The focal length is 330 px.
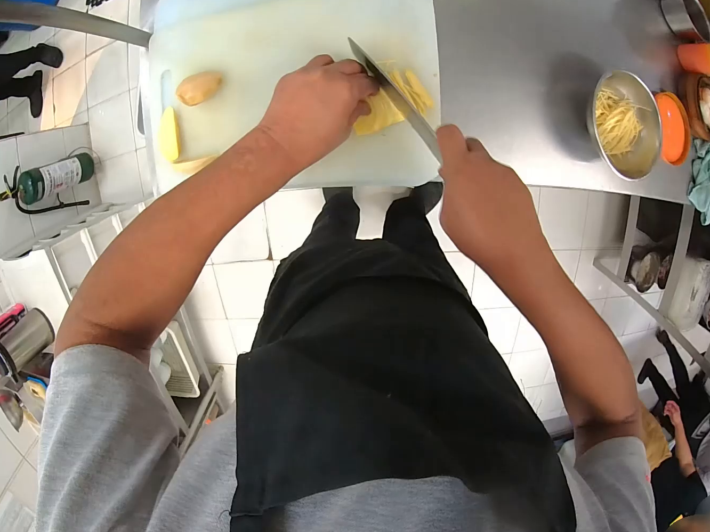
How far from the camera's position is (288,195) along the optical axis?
4.199 feet

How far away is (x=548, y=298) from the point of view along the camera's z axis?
242mm

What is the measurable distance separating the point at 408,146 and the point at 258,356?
309 millimetres

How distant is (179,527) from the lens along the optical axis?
0.376 feet

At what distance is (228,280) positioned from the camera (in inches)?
56.66

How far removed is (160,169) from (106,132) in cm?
132.3

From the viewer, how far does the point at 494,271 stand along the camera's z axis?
25.7 centimetres

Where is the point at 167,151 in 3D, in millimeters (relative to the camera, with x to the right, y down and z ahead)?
(-249, -157, 368)

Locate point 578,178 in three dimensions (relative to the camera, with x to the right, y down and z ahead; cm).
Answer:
(36.2, -14.3, 42.4)

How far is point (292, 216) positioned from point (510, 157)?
0.996 metres

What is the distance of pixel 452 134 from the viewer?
27.9cm

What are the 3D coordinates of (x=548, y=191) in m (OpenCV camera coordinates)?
(0.852, -0.333, 1.234)

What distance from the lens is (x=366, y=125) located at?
37.1 centimetres

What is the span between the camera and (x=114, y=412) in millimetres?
156

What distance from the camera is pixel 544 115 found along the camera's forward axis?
16.03 inches
